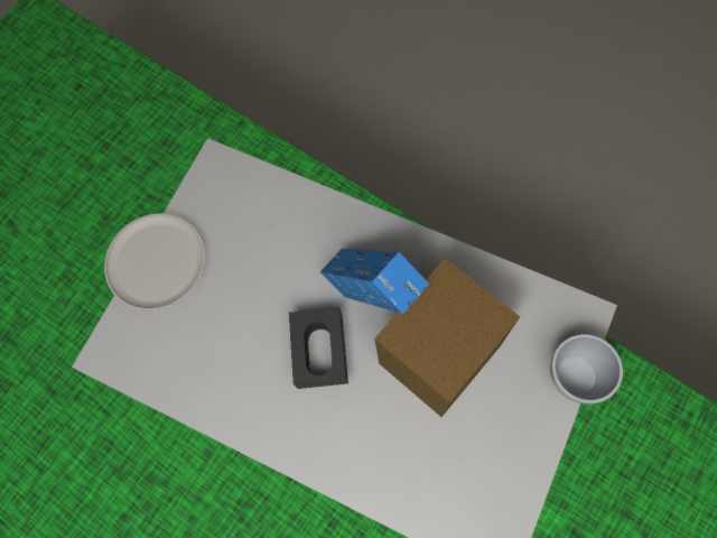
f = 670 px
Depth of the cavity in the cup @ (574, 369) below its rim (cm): 5.3
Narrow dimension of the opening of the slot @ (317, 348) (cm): 3.2
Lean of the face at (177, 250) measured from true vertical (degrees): 90
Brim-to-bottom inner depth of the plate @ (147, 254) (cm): 0.8
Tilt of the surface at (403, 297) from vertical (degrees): 59
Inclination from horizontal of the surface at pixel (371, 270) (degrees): 59
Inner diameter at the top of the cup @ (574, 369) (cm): 7.3
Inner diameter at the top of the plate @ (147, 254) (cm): 13.2
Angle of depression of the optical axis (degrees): 71
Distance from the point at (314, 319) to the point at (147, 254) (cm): 26.0
